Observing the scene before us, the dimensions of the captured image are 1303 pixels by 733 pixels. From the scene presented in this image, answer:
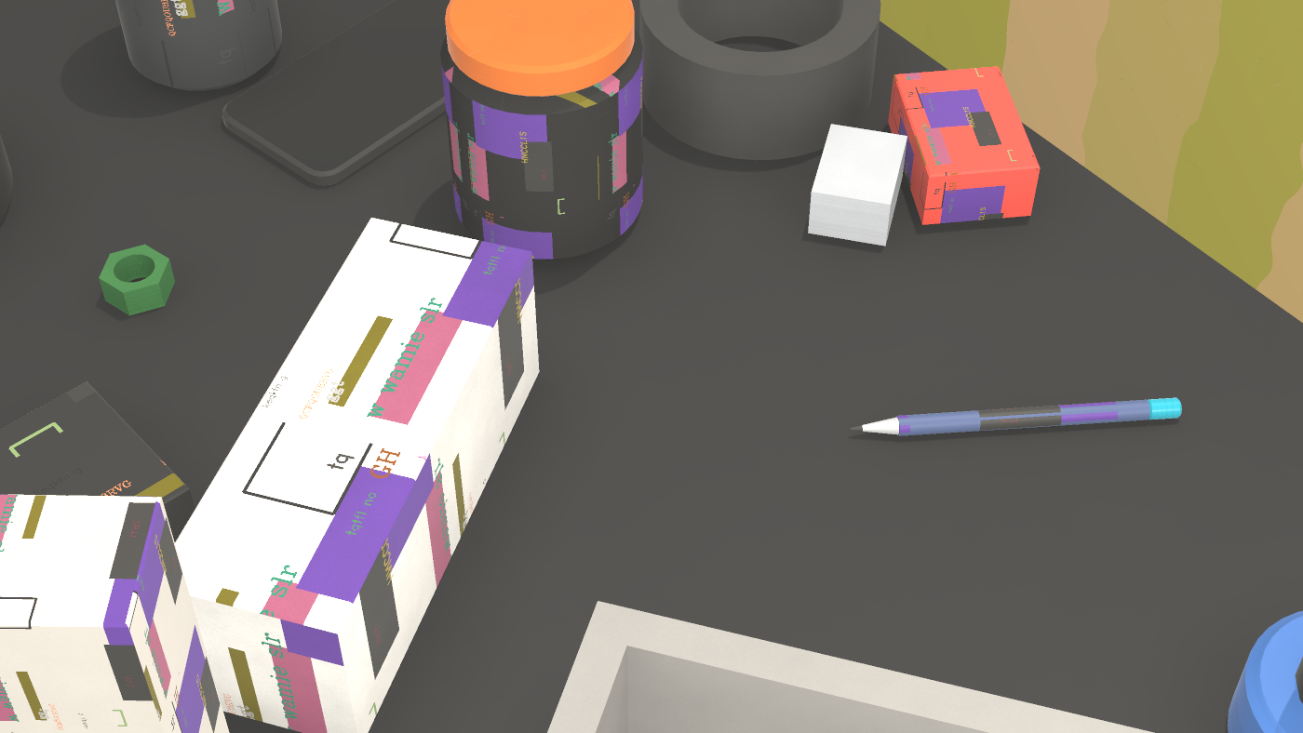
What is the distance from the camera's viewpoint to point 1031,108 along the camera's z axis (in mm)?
1195

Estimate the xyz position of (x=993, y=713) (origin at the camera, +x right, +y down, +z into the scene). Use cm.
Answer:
(10.3, 10.4, 57.9)

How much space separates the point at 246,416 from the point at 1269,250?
23.89 inches

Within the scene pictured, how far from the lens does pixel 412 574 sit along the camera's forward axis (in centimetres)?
67.1

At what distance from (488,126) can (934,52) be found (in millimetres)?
550

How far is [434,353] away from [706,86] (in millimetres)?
221

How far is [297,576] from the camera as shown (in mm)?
623

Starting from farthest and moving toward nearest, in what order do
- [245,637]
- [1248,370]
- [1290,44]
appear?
[1290,44] > [1248,370] > [245,637]

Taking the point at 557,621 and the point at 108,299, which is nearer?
the point at 557,621

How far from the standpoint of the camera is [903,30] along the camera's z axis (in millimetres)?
1265

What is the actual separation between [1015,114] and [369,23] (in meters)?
0.31

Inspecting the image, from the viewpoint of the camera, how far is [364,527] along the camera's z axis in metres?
0.64

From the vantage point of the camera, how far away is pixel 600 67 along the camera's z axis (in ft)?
2.49

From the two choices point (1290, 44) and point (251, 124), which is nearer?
point (251, 124)

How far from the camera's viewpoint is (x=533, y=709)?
668mm

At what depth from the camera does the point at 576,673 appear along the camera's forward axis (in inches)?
23.17

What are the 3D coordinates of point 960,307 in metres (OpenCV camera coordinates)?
(0.130, -0.025, 0.805)

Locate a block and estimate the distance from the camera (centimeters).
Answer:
[857,184], 82.2 centimeters
